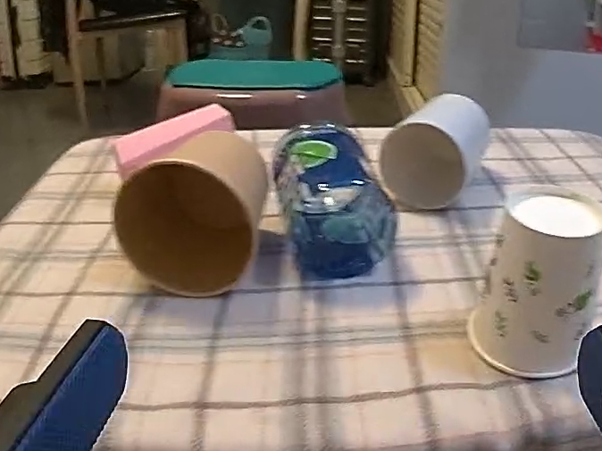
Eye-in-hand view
The real width of the blue bottle at <338, 213> is roughly 6.0 centimetres.
The depth of the white cup at <532, 314> is 25.0 centimetres.
The 3D distance between the blue bottle at <338, 213> and the pink block at <136, 149> comes to 18.8 centimetres.
